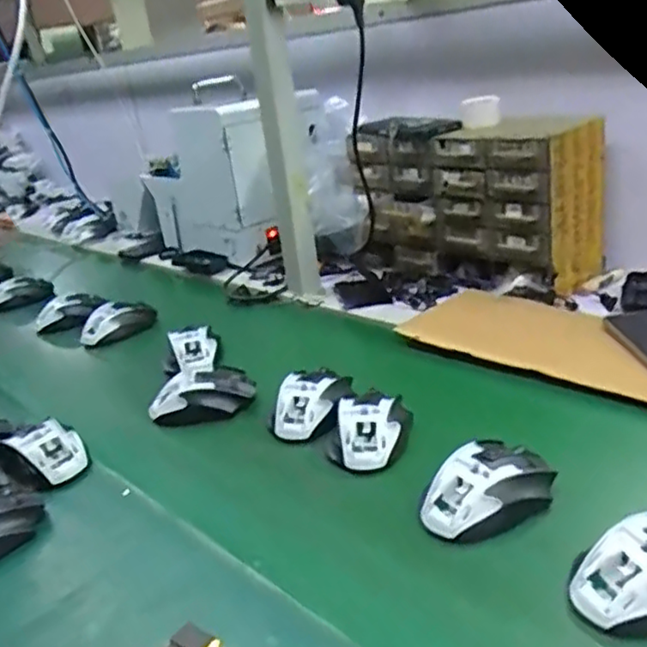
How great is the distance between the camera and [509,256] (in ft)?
2.917

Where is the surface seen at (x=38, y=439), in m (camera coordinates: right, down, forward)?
(-0.284, 0.116, 0.655)

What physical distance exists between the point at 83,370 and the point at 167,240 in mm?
317

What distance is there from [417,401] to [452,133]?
1.297ft

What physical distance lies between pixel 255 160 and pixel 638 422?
2.378ft

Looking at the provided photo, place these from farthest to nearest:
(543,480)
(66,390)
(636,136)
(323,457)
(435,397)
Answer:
(66,390)
(636,136)
(435,397)
(323,457)
(543,480)

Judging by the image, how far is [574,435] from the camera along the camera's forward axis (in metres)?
0.627

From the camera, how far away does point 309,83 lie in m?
1.065

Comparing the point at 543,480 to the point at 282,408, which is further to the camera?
the point at 282,408

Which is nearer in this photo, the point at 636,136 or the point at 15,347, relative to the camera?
the point at 636,136

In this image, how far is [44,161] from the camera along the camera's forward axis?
2.301 m

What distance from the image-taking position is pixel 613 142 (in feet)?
3.049

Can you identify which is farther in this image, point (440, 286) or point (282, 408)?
point (440, 286)

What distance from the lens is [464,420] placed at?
677 millimetres

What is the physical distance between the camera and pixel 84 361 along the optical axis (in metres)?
1.176

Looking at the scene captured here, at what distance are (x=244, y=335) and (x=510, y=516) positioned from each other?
0.627m

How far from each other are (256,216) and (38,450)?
609 millimetres

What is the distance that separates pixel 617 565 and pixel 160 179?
3.714ft

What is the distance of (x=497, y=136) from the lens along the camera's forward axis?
2.764ft

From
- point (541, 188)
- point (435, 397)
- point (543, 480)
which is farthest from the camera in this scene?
point (541, 188)

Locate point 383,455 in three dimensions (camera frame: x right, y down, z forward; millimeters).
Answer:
(55, 120, 602)

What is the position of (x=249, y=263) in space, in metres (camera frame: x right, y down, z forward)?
(-0.128, -0.104, 1.131)

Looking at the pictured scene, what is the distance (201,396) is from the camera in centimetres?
72.5
